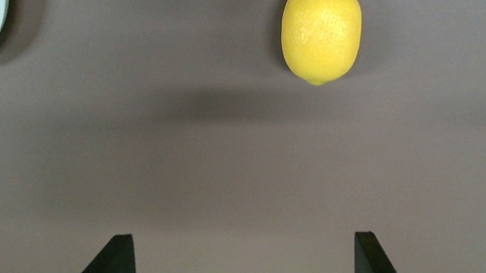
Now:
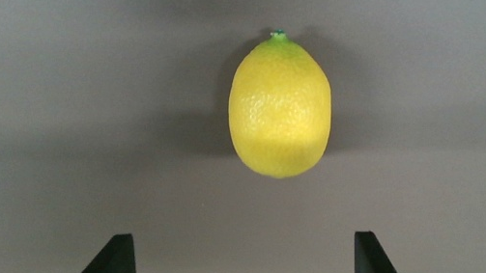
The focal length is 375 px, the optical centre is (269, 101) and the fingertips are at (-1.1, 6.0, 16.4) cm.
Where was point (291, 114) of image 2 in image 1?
[334, 25]
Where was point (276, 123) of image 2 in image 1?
[323, 31]
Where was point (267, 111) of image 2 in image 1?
[316, 21]
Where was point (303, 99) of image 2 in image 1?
[344, 14]
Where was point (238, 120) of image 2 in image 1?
[291, 30]
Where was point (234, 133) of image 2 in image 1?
[286, 42]
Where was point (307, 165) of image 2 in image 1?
[342, 70]
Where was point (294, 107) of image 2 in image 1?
[336, 19]
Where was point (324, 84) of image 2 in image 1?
[358, 7]
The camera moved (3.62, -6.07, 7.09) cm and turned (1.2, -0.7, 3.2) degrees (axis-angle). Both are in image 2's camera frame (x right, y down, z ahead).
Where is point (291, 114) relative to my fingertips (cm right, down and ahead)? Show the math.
In image 1: (334, 25)
Lens distortion: small
Without the rotation = (334, 25) rotated by (-1.2, 0.7, -3.2) degrees = (334, 29)
Parallax in y = 29 − 114 = -85 px
Pixels from centre = 29 − 101 = -72 px
Depth = (focal length × move down − pixels from centre × move ahead) ÷ parallax = (375 × (-6.07) − (-72) × 7.09) ÷ (-85) = (-2276.25 − (-510.48)) ÷ (-85) = -1765.77 ÷ (-85) = 20.8 cm
Right of the camera = (x − centre x) × depth ÷ focal length = (291 − 269) × 20.8 ÷ 375 = 1.2 cm
Down from the camera = (y − centre y) × depth ÷ focal length = (114 − 101) × 20.8 ÷ 375 = 0.7 cm
From the fingertips = (right, down, depth) − fingertips = (1.2, 0.7, 20.8) − (-1.1, 6.0, 16.4) = (2.3, -5.3, 4.4) cm
Between the fingers? no
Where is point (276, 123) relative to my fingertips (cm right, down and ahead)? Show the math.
In image 1: (323, 31)
Lens distortion: small
Without the rotation = (323, 31) rotated by (-1.2, 0.7, -3.2) degrees = (324, 36)
Parallax in y = 36 − 123 = -87 px
Pixels from centre = 36 − 101 = -65 px
Depth = (focal length × move down − pixels from centre × move ahead) ÷ parallax = (375 × (-6.07) − (-65) × 7.09) ÷ (-87) = (-2276.25 − (-460.85)) ÷ (-87) = -1815.4 ÷ (-87) = 20.9 cm
Right of the camera = (x − centre x) × depth ÷ focal length = (276 − 269) × 20.9 ÷ 375 = 0.4 cm
Down from the camera = (y − centre y) × depth ÷ focal length = (123 − 101) × 20.9 ÷ 375 = 1.2 cm
From the fingertips = (right, down, depth) − fingertips = (0.4, 1.2, 20.9) − (-1.1, 6.0, 16.4) = (1.5, -4.8, 4.5) cm
Between the fingers? no
